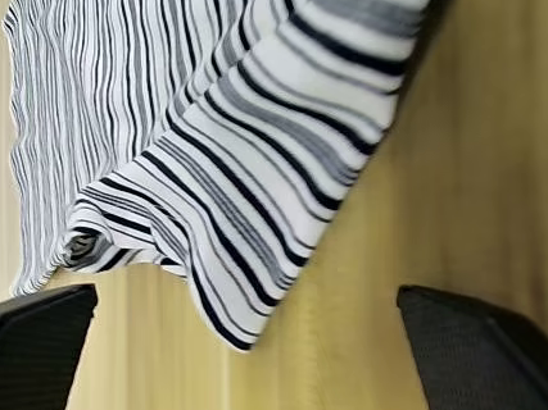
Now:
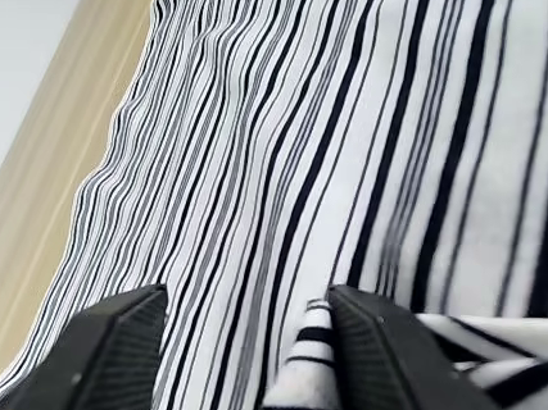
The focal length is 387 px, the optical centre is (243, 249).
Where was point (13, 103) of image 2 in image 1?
out of view
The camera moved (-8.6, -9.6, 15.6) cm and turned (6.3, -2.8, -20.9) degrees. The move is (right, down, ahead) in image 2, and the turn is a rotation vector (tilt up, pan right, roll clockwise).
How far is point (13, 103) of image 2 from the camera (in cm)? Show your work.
Match in image 1: out of view, so can't triangulate
Depth by eye ~ 54.6 cm
